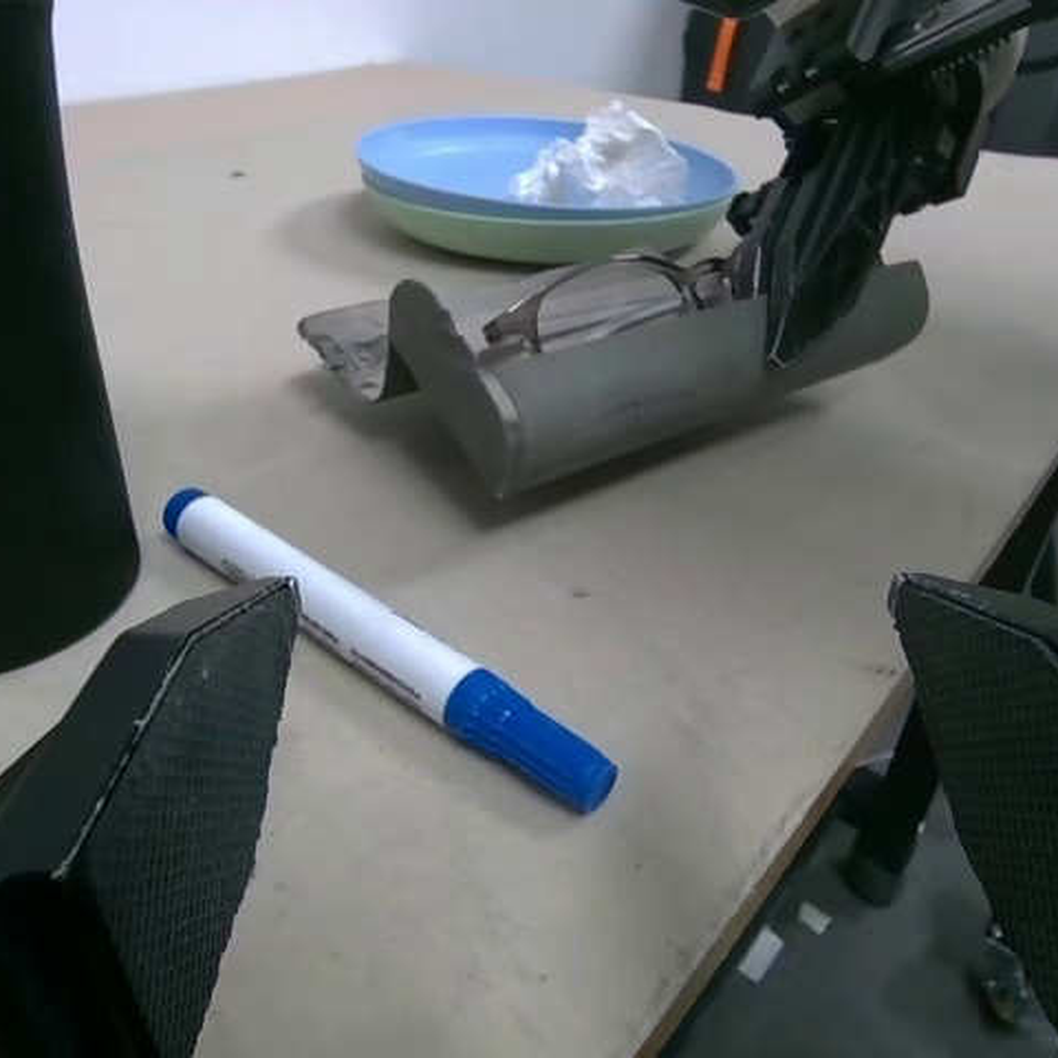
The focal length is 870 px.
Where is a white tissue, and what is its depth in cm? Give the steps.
Position in the image: (602, 162)
Endpoints: (538, 155), (679, 155)
Size in the image = 679 − 538 = 141 px
Physical size ≈ 6.5 cm
Distance from the camera = focal length × physical size / size in the image = 870 × 6.5 / 141 = 40.1 cm
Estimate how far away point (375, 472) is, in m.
0.231
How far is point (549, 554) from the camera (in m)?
0.205
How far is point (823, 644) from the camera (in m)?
0.183
